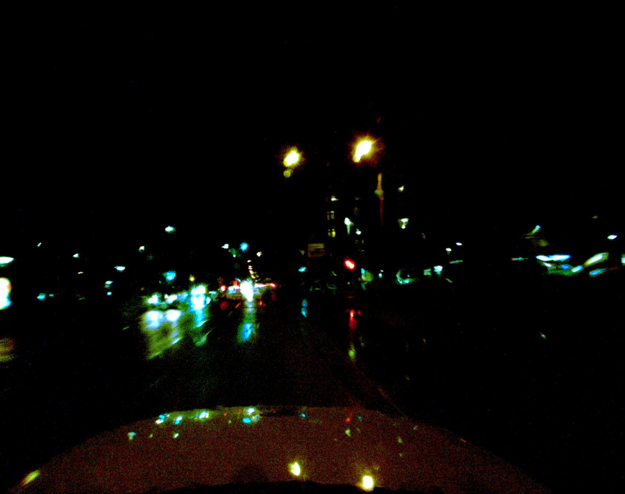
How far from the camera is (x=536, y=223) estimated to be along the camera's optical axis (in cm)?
6249

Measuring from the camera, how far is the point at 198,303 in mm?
25938

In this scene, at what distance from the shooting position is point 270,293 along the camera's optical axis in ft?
126

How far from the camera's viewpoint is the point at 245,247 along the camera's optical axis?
124 ft

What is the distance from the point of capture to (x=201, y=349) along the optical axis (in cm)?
700

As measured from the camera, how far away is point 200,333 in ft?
30.1

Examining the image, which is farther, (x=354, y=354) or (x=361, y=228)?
(x=361, y=228)

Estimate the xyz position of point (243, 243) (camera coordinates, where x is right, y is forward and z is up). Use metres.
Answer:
(-7.93, 37.56, 0.40)

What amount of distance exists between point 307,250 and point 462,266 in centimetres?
5301

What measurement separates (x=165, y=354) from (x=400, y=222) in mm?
61367

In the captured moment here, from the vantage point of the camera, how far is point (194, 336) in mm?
8622

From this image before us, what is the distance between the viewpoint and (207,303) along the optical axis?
2620 centimetres

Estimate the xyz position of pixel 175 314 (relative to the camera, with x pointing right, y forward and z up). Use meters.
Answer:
(-9.44, 21.81, -4.56)

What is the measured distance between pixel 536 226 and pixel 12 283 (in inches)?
2780

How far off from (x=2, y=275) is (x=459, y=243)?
65210 mm

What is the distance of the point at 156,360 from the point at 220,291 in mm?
21109

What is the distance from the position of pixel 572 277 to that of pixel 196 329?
134 ft

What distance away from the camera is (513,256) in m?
62.6

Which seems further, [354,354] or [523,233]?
[523,233]

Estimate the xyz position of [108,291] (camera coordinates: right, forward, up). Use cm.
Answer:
(-2367, 3587, -491)
